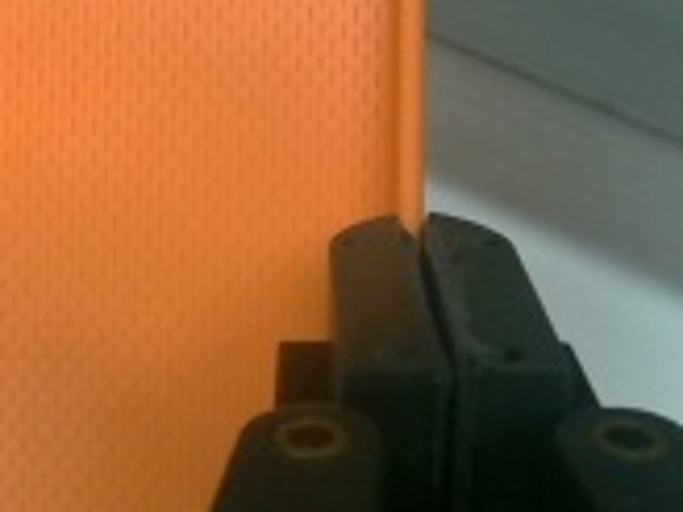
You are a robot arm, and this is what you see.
depth reading for the orange phone case @ <77, 206>:
102 mm
sensor-to-point at <301, 372> distance:
86 mm
sensor-to-point at <197, 476> distance:
102 mm
